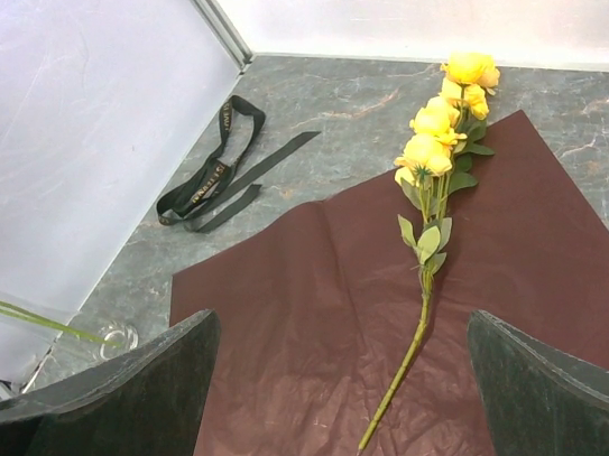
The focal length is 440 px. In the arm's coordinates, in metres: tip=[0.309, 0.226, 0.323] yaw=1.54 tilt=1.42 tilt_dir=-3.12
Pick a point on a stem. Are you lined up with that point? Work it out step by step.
Stem: pixel (400, 373)
Spot straight below the gripper: (475, 445)
Gap right in the picture ≈ -0.061 m
Gap up in the picture ≈ 0.071 m
Picture right, in the arm's axes = (cos(yaw), sin(yaw)) = (cos(1.54), sin(1.54)) = (0.031, 1.000)
Picture up, in the arm's axes = (-sin(yaw), cos(yaw)) = (-1.000, 0.031)
Move = gap right × picture right + gap up × picture up = -0.061 × (0.031, 1.000) + 0.071 × (-1.000, 0.031) = (-0.073, -0.059) m
Goal = tip + move = (0.309, 0.226) + (-0.073, -0.059) = (0.236, 0.167) m
Distance to move = √((-0.073)² + (-0.059)²) = 0.094 m
Lined up (within 0.02 m)? 0.094 ≥ 0.02, so no
